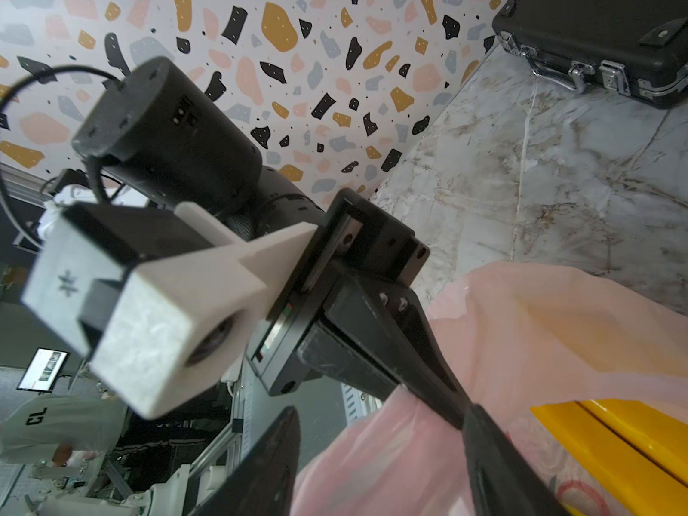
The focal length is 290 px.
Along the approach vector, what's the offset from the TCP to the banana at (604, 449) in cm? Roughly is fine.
7 centimeters

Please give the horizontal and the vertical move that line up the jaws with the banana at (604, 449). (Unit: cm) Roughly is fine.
16 centimeters right, then 13 centimeters down

